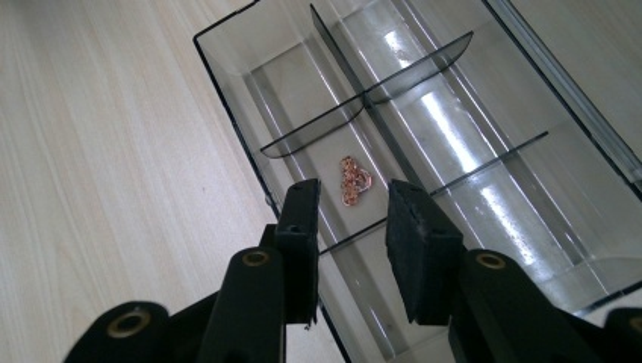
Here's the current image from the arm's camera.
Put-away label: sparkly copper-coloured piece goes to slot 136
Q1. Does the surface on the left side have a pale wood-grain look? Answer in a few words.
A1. Yes, pale wood grain.

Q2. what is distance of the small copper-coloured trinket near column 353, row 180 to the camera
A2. 177 millimeters

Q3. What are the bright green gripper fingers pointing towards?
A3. The gripper fingers are black, not green.

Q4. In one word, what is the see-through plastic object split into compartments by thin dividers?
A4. Tray

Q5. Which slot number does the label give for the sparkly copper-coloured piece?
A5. The label says it goes to slot 136.

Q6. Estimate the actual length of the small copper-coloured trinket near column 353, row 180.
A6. 23 millimeters

